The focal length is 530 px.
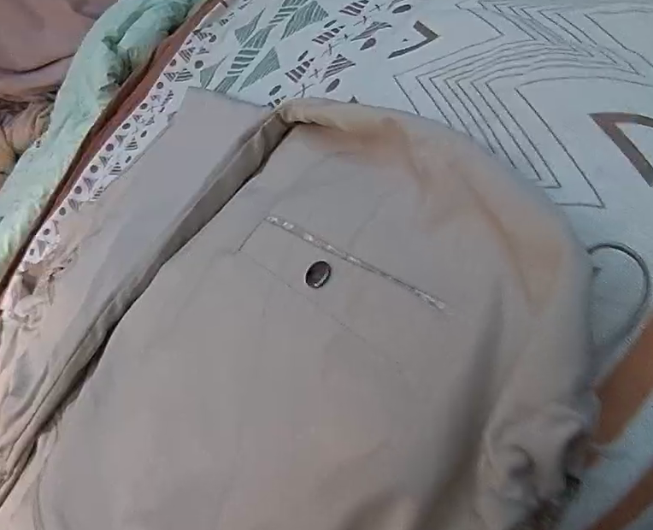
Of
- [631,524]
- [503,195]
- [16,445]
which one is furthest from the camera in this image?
[16,445]

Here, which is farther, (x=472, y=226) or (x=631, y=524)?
(x=472, y=226)

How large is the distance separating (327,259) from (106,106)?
963mm

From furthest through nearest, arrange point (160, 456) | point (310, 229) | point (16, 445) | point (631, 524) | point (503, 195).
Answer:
point (16, 445), point (310, 229), point (160, 456), point (503, 195), point (631, 524)

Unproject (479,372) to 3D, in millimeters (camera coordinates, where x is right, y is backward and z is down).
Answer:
(51, -167, 32)

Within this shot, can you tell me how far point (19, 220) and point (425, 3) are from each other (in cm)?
104.1

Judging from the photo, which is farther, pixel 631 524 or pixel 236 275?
pixel 236 275

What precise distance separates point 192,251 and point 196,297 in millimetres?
58

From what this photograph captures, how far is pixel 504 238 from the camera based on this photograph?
19.0cm

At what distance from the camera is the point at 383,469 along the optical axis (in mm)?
166

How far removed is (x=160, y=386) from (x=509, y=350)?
20.4 centimetres

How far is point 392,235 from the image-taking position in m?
0.236

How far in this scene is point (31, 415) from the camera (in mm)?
398

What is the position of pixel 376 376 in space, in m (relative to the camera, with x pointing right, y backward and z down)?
(0.019, -0.193, 0.040)

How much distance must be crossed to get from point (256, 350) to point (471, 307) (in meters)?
0.110

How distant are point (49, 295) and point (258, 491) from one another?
56.4 centimetres

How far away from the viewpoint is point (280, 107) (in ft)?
1.229

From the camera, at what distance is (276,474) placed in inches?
7.62

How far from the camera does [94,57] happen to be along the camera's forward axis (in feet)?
3.585

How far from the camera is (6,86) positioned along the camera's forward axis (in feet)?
4.430

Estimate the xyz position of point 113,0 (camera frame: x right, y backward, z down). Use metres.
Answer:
(-0.571, -1.405, -0.860)

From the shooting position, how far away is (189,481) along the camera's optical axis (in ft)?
0.727
